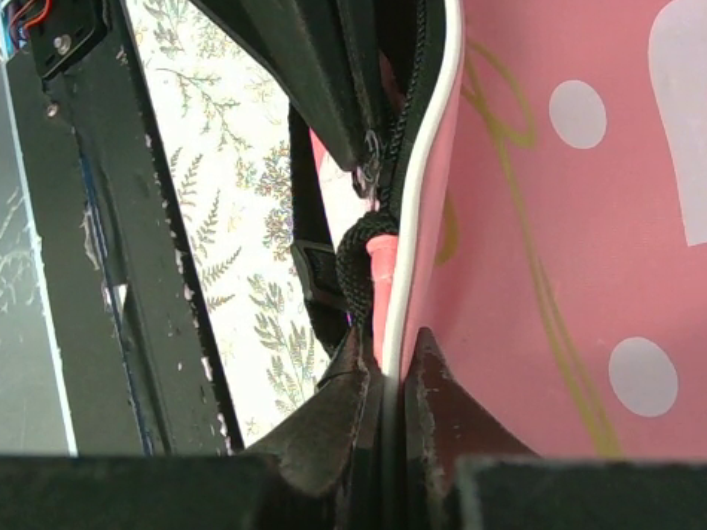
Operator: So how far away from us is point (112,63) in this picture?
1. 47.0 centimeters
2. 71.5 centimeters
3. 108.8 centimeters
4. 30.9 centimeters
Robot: 1. 47.0 centimeters
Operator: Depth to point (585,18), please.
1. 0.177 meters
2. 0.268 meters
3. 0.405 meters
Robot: 1. 0.177 meters
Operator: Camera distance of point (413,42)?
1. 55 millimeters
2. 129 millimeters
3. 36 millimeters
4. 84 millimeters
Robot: 2. 129 millimeters
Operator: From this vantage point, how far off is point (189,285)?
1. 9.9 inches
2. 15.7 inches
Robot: 2. 15.7 inches
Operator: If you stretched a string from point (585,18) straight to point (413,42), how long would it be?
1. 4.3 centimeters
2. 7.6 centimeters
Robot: 2. 7.6 centimeters
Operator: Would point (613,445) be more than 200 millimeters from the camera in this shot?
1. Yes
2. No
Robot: 2. No
